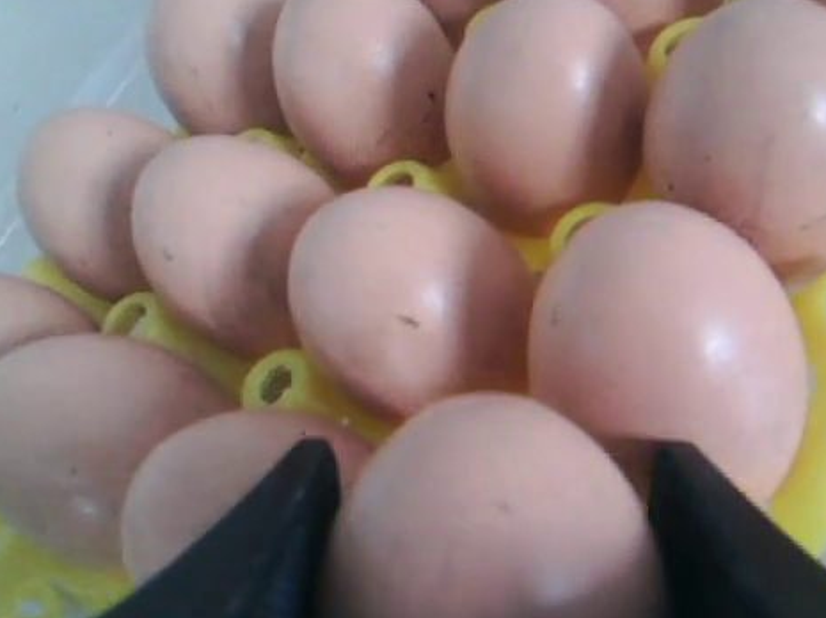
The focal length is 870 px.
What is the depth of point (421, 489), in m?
0.093
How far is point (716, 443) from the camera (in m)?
0.123
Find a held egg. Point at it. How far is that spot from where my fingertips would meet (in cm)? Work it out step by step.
Where the fingertips would meet: pixel (498, 506), depth ~ 12.0 cm
Held egg: pixel (487, 576), depth ~ 8.7 cm
Forward = object depth - fingertip depth = 8.7 - 12.0 = -3.3 cm
Right of the fingertips ~ -0.1 cm
Down from the fingertips ~ -0.2 cm
Straight-line distance = sqrt(forward**2 + right**2 + down**2) = sqrt((-3.3)**2 + (-0.1)**2 + (-0.2)**2) = 3.3 cm
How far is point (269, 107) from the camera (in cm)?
22.3
